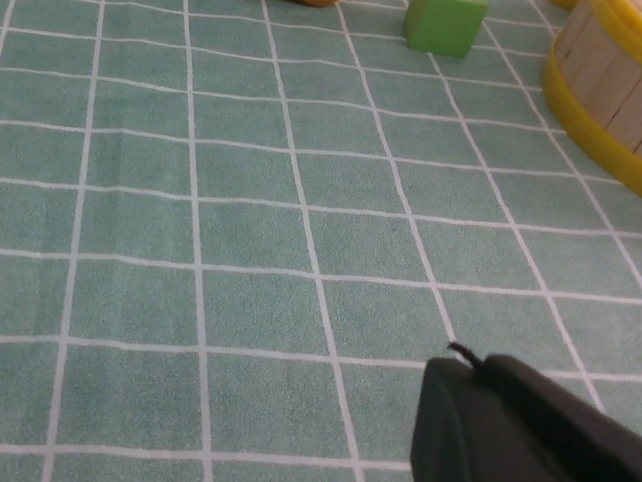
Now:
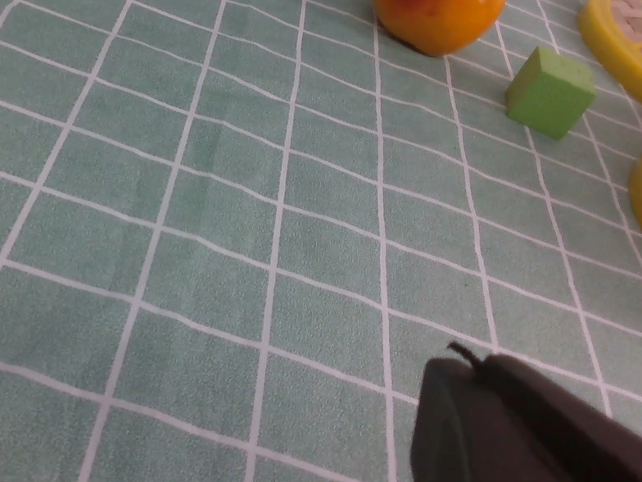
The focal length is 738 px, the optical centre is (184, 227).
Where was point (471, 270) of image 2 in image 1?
[396, 213]
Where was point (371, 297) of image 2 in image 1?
[301, 269]
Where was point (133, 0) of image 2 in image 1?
[9, 27]
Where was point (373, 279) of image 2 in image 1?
[301, 249]
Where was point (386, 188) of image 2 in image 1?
[298, 154]
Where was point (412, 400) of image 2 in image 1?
[359, 361]
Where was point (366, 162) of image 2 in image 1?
[274, 132]
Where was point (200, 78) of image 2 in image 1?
[90, 90]
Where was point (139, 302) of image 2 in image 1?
[67, 339]
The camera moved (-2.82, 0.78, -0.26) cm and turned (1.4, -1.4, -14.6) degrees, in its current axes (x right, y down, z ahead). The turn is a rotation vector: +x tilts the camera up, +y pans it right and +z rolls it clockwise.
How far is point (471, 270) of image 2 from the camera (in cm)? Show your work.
In image 1: (396, 213)
Lens distortion: small
Corrected for the turn = (396, 213) rotated by (-1.4, 1.4, 14.6) degrees = (410, 287)
Disparity in x = 410 − 471 = -61 px
Pixels from centre = 410 − 184 = 226 px
Depth = (focal length × move right − pixels from centre × move ahead) / disparity = (738 × (-2.82) − 226 × (-0.26)) / (-61) = (-2081.16 − (-58.76)) / (-61) = -2022.4 / (-61) = 33.2 cm
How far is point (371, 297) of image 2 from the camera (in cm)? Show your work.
In image 1: (301, 269)
Lens distortion: small
Corrected for the turn = (301, 269) rotated by (-1.4, 1.4, 14.6) degrees = (303, 318)
Disparity in x = 303 − 371 = -68 px
Pixels from centre = 303 − 184 = 119 px
Depth = (focal length × move right − pixels from centre × move ahead) / disparity = (738 × (-2.82) − 119 × (-0.26)) / (-68) = (-2081.16 − (-30.94)) / (-68) = -2050.22 / (-68) = 30.2 cm
